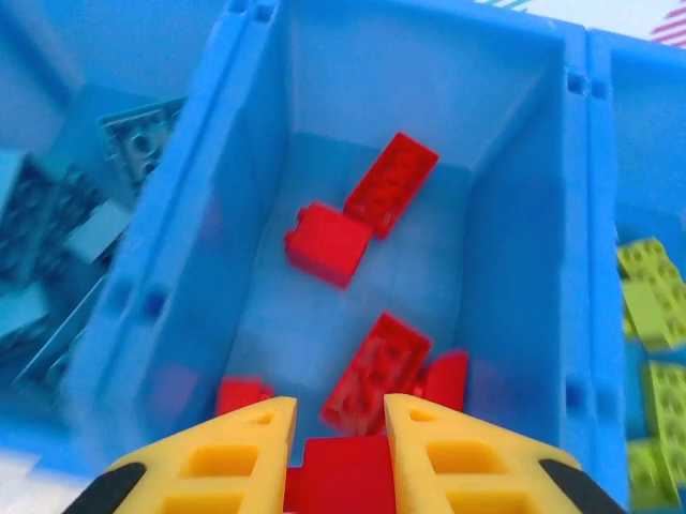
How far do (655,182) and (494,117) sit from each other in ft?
0.390

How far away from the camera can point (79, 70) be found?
27.4 centimetres

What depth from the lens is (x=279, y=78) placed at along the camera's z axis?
0.215 m

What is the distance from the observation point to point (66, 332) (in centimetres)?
21.3

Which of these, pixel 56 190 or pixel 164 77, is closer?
pixel 56 190

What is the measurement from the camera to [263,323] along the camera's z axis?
246 millimetres

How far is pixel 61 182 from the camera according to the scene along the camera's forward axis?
227mm

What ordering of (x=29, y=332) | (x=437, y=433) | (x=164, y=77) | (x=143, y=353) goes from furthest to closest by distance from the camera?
(x=164, y=77), (x=29, y=332), (x=143, y=353), (x=437, y=433)

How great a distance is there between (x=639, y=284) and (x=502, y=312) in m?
0.107

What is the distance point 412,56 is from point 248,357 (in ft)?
0.606

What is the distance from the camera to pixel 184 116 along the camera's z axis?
0.526 ft

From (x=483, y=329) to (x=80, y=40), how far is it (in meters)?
0.285

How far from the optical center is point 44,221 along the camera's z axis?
0.713 feet

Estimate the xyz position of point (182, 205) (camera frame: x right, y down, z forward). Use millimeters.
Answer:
(-55, -19, 149)

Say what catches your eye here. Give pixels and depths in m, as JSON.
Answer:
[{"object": "red brick", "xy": [343, 480], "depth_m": 0.072}]

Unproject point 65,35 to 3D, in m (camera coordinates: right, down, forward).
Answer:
(-0.162, -0.133, 0.249)

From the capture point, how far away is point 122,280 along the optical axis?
0.448 ft

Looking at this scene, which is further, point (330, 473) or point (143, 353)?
point (143, 353)
